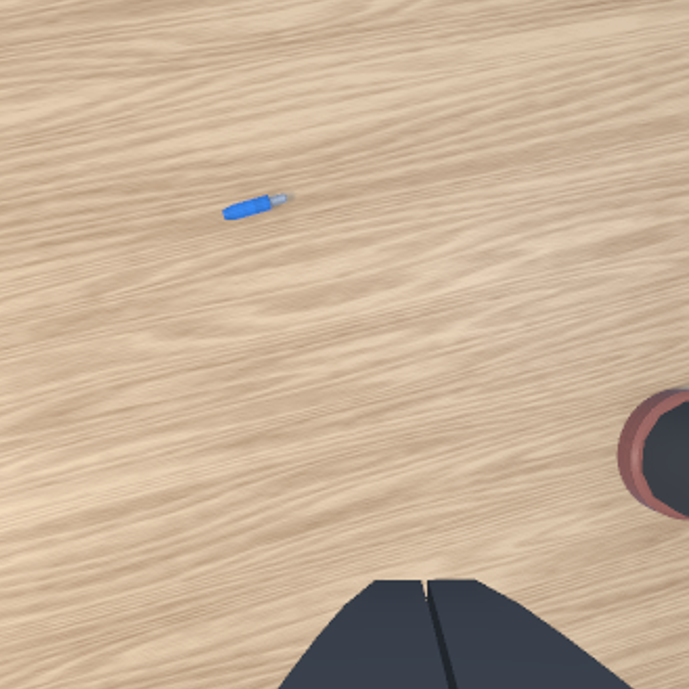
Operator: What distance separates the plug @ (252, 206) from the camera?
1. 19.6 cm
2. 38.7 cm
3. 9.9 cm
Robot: 2.
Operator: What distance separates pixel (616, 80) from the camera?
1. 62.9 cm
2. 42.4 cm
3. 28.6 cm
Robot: 2.
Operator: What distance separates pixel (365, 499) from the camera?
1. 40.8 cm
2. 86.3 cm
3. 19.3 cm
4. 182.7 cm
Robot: 1.
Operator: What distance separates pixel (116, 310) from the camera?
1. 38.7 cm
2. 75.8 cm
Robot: 1.
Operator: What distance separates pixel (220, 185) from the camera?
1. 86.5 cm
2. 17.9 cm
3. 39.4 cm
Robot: 3.
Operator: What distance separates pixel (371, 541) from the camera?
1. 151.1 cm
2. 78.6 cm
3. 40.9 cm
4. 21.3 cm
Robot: 3.
